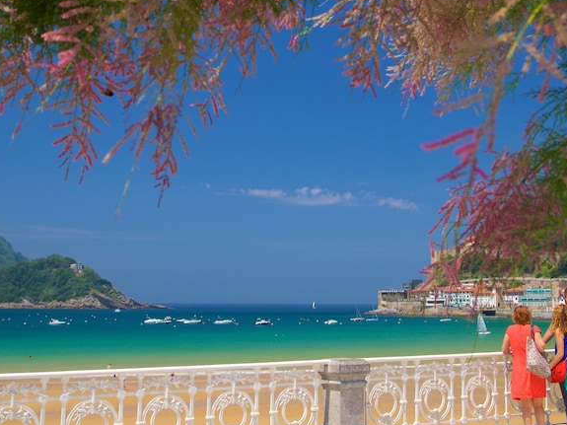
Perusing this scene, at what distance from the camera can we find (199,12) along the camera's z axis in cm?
202

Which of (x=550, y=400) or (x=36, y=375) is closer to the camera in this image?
(x=36, y=375)

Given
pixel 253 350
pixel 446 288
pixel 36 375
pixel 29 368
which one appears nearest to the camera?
pixel 446 288

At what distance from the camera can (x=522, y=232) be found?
178 centimetres

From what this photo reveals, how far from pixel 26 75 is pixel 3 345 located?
7043 centimetres

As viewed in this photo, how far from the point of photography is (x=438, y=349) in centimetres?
5900

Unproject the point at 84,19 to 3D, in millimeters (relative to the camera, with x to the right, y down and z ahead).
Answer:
(-495, -482, 1913)

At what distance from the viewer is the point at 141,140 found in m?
1.84

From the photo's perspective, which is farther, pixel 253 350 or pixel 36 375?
pixel 253 350

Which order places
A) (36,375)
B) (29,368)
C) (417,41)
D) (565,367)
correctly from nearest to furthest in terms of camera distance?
(417,41)
(36,375)
(565,367)
(29,368)

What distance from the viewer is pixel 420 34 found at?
3084mm

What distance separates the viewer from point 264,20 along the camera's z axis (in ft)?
7.73

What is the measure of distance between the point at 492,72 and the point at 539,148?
41.2 inches

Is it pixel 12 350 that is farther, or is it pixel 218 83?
pixel 12 350

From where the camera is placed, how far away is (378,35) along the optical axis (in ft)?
8.93

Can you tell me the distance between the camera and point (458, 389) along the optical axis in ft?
75.1

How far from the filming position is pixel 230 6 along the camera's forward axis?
7.27ft

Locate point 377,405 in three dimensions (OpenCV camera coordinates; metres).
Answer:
(1.04, 2.14, 8.43)

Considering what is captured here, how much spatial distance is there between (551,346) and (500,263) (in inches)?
540

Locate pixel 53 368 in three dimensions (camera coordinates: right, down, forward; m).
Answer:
(-13.74, 9.32, 46.43)

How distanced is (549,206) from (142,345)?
68.8 m

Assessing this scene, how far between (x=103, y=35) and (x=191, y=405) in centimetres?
623

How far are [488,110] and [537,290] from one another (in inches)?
72.3
